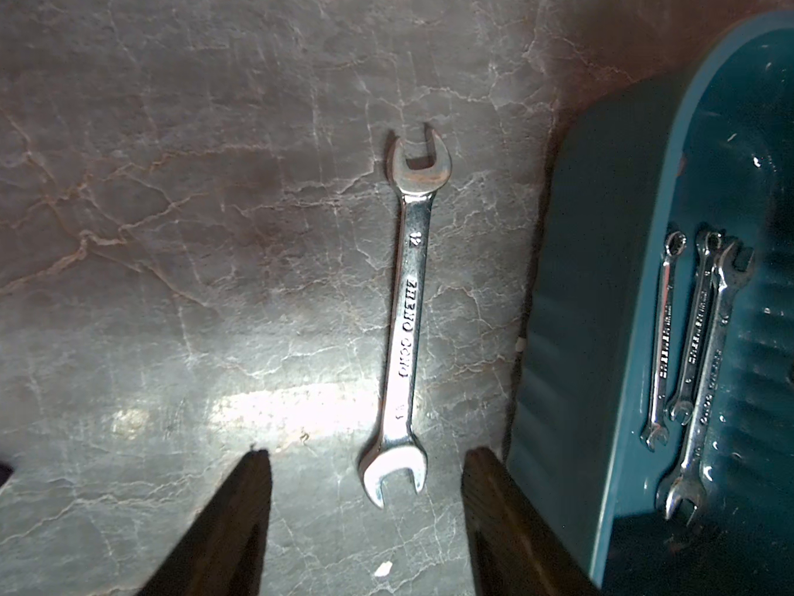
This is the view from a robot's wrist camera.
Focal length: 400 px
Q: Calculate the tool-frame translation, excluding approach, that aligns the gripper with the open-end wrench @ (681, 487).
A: right 0.173 m and down 0.121 m
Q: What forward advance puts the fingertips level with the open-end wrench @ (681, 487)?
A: 0.074 m
